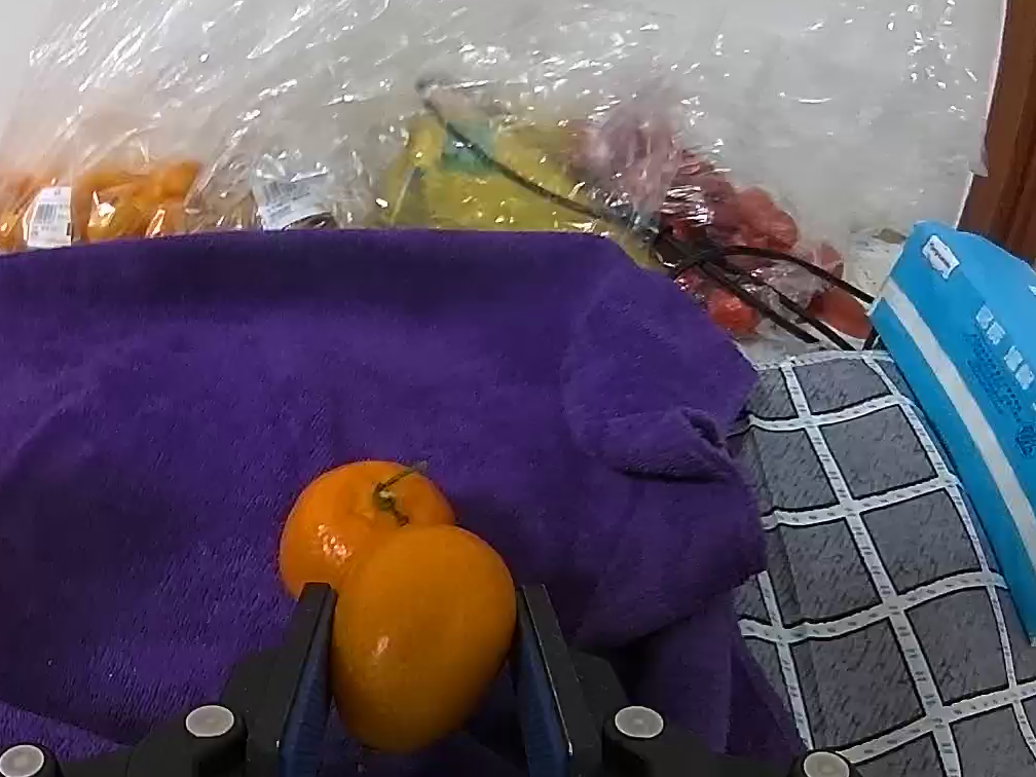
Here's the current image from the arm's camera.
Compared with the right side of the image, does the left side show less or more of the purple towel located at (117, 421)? more
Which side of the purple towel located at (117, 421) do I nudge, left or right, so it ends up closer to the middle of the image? left
